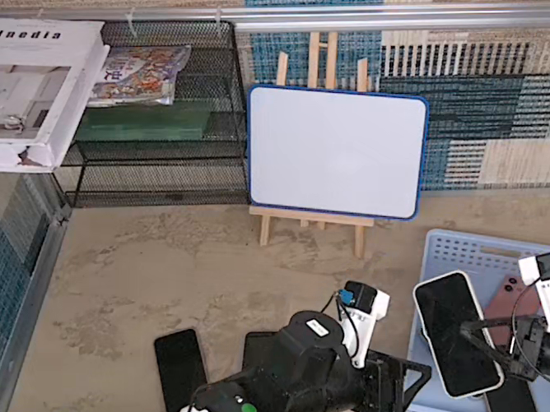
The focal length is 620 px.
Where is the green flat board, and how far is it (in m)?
(189, 121), 1.029 m
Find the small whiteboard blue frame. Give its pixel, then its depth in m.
(357, 137), 1.392 m
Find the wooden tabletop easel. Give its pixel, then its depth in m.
(328, 41), 0.987 m
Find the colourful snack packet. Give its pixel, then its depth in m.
(146, 76), 0.858 m
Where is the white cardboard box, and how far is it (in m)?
(13, 93), 0.766 m
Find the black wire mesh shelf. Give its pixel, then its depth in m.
(190, 151), 1.170 m
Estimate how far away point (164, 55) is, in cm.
94.0
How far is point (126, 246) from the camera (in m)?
1.16
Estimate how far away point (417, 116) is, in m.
1.00
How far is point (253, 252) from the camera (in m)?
1.14
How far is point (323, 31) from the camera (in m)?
0.99
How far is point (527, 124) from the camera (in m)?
1.16
